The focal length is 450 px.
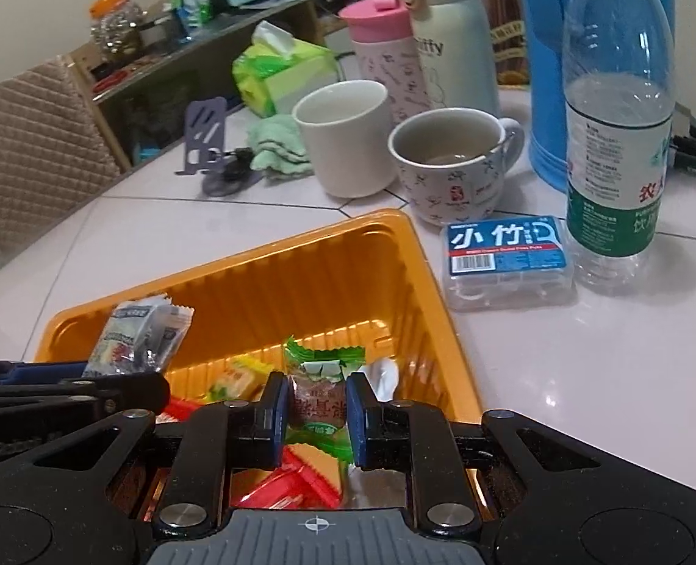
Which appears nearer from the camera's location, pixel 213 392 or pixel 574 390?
pixel 574 390

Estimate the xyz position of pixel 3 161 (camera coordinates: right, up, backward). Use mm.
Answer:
(-875, 309, -892)

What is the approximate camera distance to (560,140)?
325 millimetres

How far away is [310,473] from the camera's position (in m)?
0.221

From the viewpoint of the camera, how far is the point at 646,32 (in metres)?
0.154

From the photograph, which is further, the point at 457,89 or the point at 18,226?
the point at 18,226

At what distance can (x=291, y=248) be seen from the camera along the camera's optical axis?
0.277 meters

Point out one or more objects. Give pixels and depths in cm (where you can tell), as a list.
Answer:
- small blue-labelled box (506, 252): 28.0 cm
- water bottle (616, 96)

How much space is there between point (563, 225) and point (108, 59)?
1.139m

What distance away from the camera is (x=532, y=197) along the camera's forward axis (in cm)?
35.4

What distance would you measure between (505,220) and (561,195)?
93 mm

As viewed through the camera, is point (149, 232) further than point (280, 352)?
Yes

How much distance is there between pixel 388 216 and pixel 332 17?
3.380 feet

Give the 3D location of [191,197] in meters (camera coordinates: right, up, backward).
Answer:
(-0.179, 0.098, -0.495)

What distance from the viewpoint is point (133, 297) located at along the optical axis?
28.6 centimetres

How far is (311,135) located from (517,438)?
1.068 feet

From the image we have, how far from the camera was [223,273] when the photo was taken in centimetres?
28.1

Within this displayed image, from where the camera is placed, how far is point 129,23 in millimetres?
936
